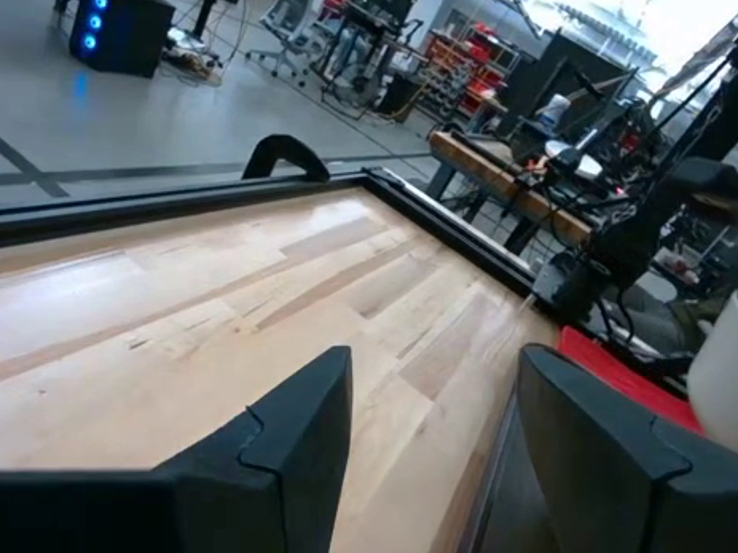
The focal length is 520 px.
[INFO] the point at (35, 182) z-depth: 209.7 cm
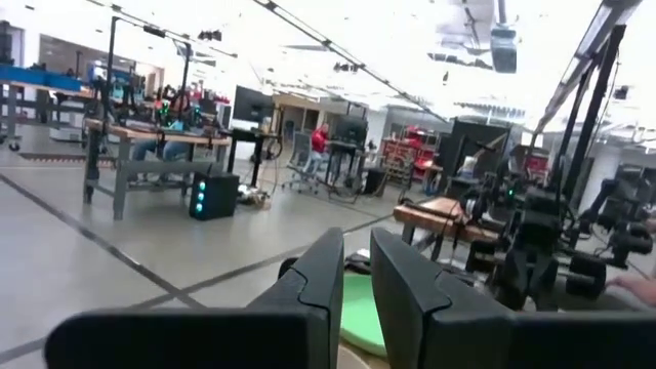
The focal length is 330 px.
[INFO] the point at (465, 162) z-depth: 350.1 cm
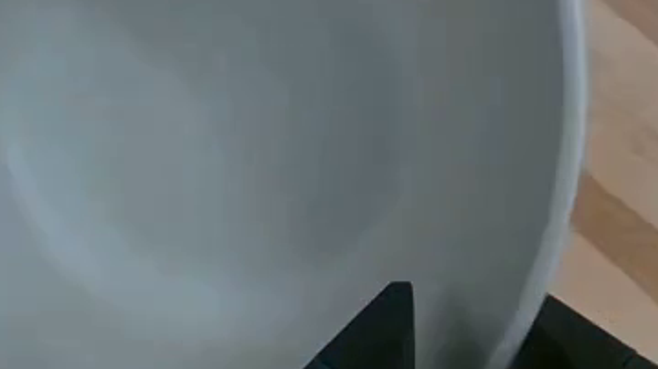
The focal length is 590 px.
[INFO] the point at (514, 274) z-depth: 9.1 cm
